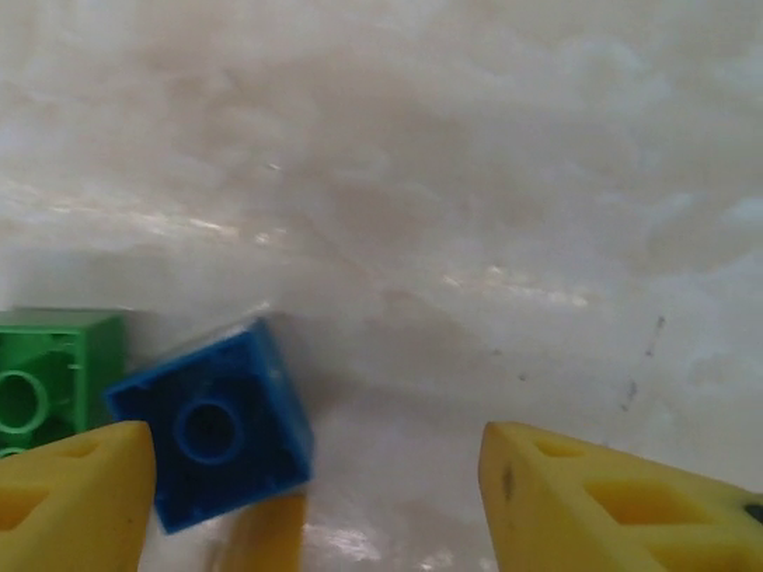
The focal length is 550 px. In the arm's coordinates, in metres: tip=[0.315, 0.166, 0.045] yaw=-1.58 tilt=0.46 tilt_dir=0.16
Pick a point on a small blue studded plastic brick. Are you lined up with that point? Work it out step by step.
Small blue studded plastic brick: pixel (222, 410)
Where the gripper would land: (329, 392)
Gap right in the image ≈ -0.021 m
Gap up in the image ≈ 0.001 m
Image right, in the arm's axes = (cos(yaw), sin(yaw)) = (cos(-1.58), sin(-1.58)) = (-0.009, -1.000)
Image up, in the arm's axes = (-sin(yaw), cos(yaw)) = (1.000, -0.009)
Move = gap right * image right + gap up * image up = -0.021 * (-0.009, -1.000) + 0.001 * (1.000, -0.009) = (0.001, 0.021) m
Target = tip + move = (0.315, 0.166) + (0.001, 0.021) = (0.316, 0.187) m
Length of the move = sqrt(0.001^2 + 0.021^2) = 0.021 m
Lined up (within 0.02 m)? 0.021 >= 0.02, so no
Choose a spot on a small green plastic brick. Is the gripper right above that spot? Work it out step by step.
Small green plastic brick: pixel (23, 375)
Where the gripper would land: (329, 392)
Gap right in the image ≈ -0.062 m
Gap up in the image ≈ 0.008 m
Image right, in the arm's axes = (cos(yaw), sin(yaw)) = (cos(-1.58), sin(-1.58)) = (-0.009, -1.000)
Image up, in the arm's axes = (-sin(yaw), cos(yaw)) = (1.000, -0.009)
Move = gap right * image right + gap up * image up = -0.062 * (-0.009, -1.000) + 0.008 * (1.000, -0.009) = (0.009, 0.062) m
Target = tip + move = (0.315, 0.166) + (0.009, 0.062) = (0.324, 0.228) m
Length of the move = sqrt(0.009^2 + 0.062^2) = 0.063 m
Lined up (within 0.02 m)? 0.063 >= 0.02, so no
